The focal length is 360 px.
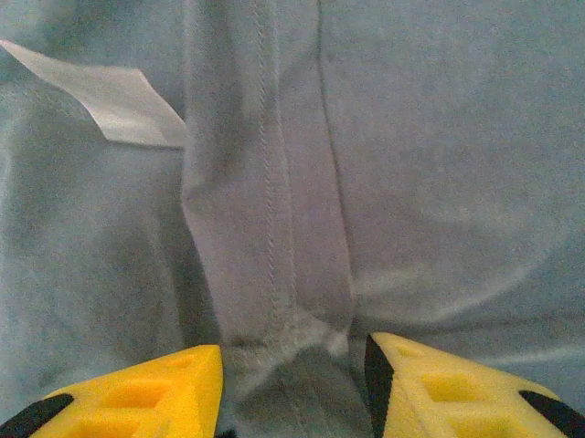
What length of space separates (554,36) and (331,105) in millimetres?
57

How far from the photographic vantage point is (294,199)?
0.101 m

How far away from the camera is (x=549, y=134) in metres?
0.091

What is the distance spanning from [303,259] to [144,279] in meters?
0.050

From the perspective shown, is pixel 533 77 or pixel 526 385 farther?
pixel 533 77

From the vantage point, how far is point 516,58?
0.091 meters

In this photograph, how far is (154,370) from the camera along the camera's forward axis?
0.075 m

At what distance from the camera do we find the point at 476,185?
96mm

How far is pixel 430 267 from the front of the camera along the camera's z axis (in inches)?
3.80

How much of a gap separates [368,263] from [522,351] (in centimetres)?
4.7

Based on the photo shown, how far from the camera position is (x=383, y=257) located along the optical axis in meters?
0.099

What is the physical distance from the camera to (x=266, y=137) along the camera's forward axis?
0.102 m

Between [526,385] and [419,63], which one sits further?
[419,63]

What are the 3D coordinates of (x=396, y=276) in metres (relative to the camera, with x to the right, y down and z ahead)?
(0.030, 0.016, 0.098)

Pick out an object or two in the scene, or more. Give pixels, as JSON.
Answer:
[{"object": "small white tag", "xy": [119, 96]}]

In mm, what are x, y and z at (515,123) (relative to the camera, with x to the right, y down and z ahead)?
(60, -25, 93)

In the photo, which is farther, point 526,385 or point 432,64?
point 432,64
